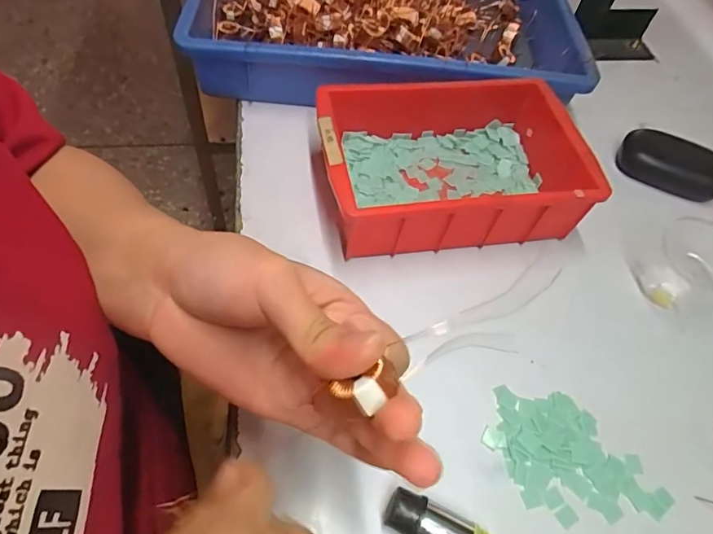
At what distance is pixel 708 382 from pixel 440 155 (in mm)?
263

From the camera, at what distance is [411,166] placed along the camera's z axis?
0.412m

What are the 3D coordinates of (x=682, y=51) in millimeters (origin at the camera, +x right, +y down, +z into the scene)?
(384, -255, 568)

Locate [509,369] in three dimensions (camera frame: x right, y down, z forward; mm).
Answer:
(105, 70, 326)

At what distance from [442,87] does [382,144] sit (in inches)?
2.65

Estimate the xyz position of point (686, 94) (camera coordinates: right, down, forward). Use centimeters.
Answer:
(36.1, -19.0, 52.8)

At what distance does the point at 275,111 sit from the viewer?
44.0 cm

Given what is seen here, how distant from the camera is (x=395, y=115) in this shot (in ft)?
1.310

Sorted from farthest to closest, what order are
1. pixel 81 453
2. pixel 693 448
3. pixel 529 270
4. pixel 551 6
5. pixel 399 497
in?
1. pixel 551 6
2. pixel 529 270
3. pixel 693 448
4. pixel 399 497
5. pixel 81 453

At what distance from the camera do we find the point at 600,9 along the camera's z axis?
53.5cm

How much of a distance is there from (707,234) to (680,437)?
16.1 cm

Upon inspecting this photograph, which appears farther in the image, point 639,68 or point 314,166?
point 639,68

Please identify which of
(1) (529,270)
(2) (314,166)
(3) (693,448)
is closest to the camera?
(3) (693,448)

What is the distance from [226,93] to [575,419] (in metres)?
0.395

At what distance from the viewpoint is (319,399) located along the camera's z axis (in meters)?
0.201

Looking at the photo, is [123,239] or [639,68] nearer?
[123,239]

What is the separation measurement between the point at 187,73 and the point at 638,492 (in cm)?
84.3

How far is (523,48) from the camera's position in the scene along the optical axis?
538 millimetres

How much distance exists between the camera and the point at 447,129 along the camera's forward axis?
42.7 cm

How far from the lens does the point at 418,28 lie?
452 mm

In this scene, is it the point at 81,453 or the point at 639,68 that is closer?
the point at 81,453

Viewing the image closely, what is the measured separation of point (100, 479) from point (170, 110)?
1.493 metres

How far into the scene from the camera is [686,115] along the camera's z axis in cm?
51.7
